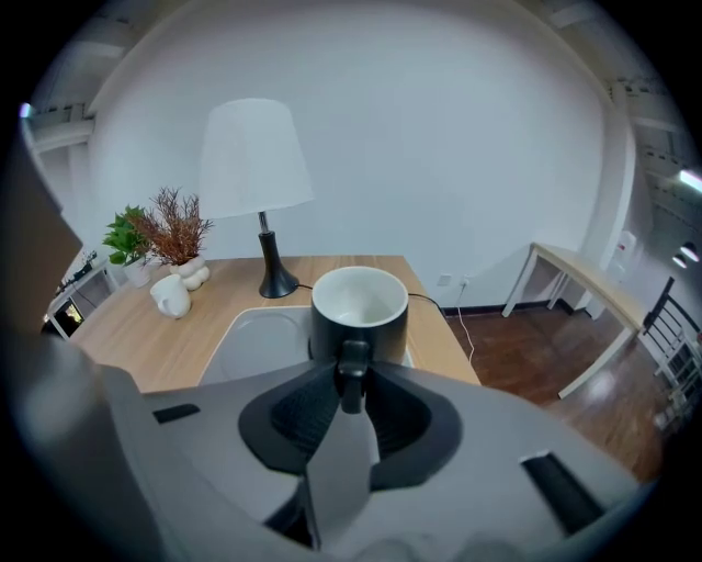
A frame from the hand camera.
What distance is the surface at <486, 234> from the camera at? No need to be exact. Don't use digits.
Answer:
eight hundred eighty millimetres
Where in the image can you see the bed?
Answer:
no bed in this image
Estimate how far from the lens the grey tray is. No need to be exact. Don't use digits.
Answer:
two hundred forty-nine millimetres
